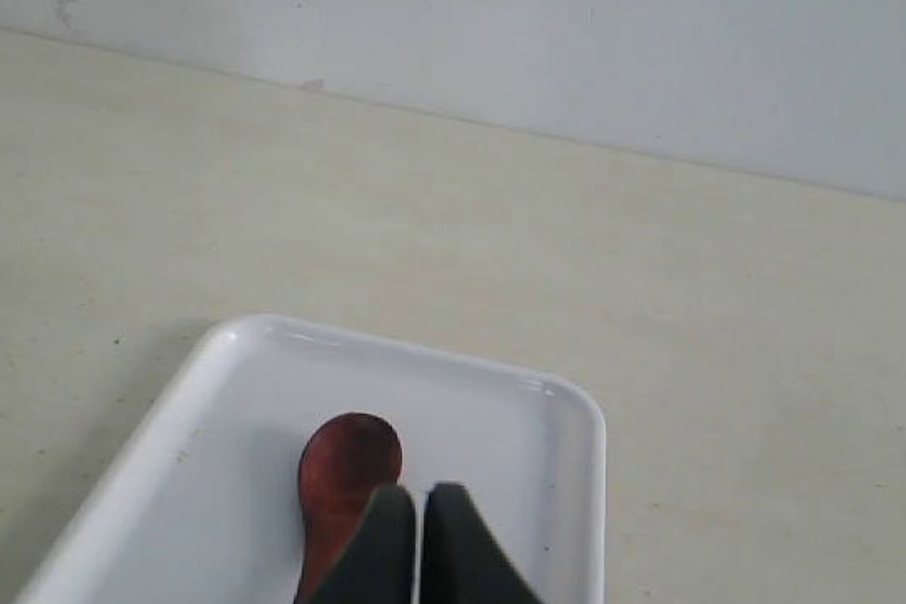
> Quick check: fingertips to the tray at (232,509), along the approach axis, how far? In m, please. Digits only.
0.194
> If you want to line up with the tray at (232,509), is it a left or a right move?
left
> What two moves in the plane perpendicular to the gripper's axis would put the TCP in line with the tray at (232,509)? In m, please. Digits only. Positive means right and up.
[-0.080, -0.121]
